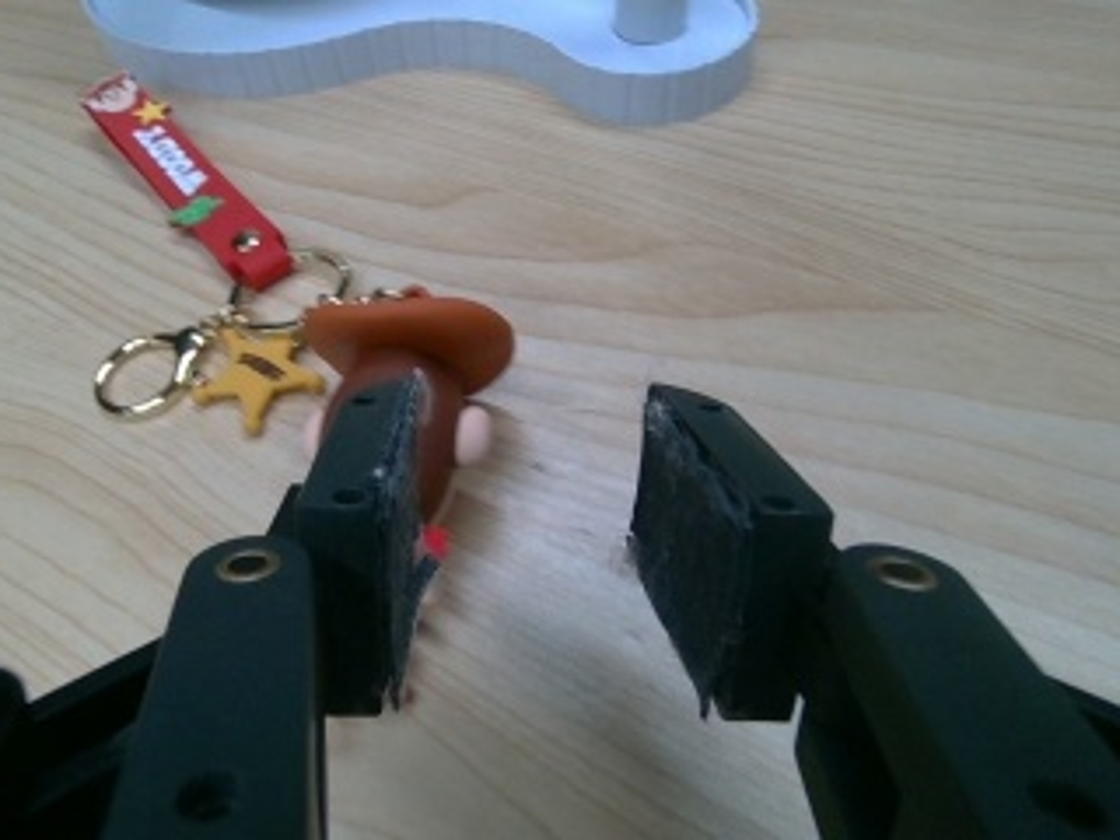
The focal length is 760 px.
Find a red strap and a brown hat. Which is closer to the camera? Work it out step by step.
Red strap: pixel (208, 201), depth ≈ 20.2 cm
Brown hat: pixel (449, 330), depth ≈ 12.6 cm
Depths: 12.6 < 20.2
Closer to the camera: brown hat
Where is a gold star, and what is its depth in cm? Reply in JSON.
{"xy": [260, 376], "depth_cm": 17.1}
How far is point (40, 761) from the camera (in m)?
0.06
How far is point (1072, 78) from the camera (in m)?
0.20
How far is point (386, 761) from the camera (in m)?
0.12
